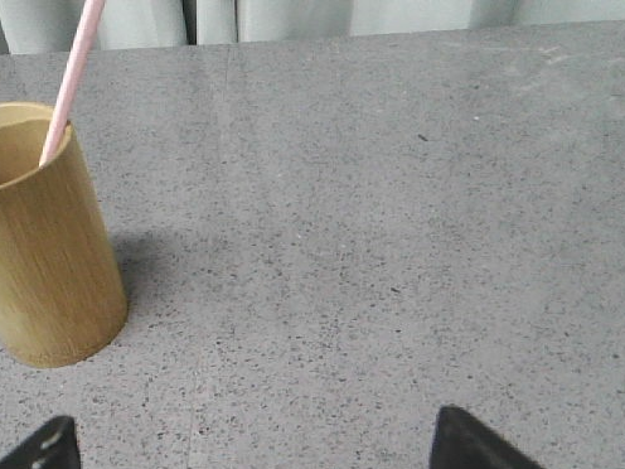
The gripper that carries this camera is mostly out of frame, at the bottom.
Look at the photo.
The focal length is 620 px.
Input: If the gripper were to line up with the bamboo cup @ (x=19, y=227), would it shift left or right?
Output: left
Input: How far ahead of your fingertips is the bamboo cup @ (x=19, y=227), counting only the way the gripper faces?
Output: roughly 0.180 metres
